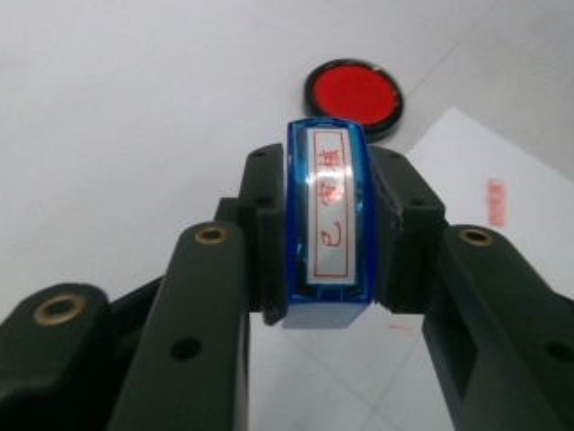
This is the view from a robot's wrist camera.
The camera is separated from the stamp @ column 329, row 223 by 10 cm.
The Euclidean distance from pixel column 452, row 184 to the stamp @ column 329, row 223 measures 18 cm.
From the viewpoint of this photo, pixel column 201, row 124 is 25 cm away.
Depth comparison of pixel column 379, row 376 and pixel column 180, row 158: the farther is pixel column 180, row 158.
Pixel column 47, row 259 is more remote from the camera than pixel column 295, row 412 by 3 cm.
